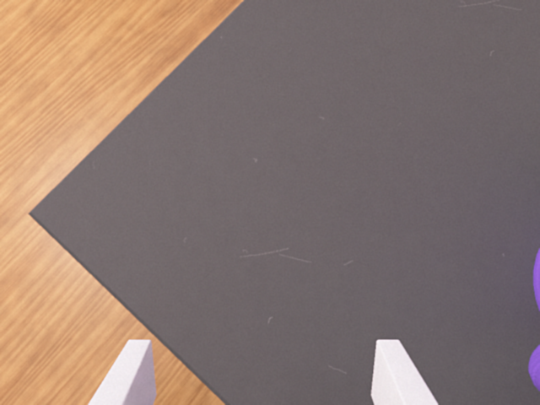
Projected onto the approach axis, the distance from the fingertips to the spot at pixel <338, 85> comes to 108 mm.
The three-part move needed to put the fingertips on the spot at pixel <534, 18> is 135 mm right, 106 mm up and 124 mm forward.
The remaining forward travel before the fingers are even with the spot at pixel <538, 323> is 50 mm.
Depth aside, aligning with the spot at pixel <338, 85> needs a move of 36 mm right and 75 mm up.
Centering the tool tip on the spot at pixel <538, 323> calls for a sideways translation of 115 mm right.
